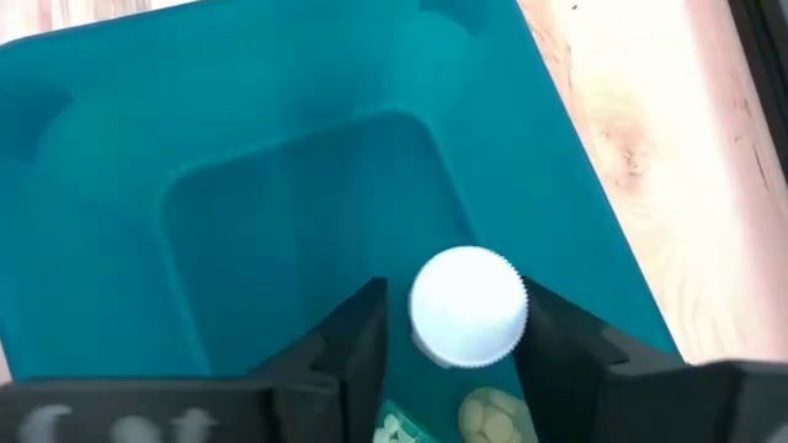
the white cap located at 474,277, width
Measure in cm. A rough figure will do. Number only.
3

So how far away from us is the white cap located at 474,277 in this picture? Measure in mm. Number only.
91

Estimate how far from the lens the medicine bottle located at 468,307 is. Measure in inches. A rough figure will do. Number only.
4

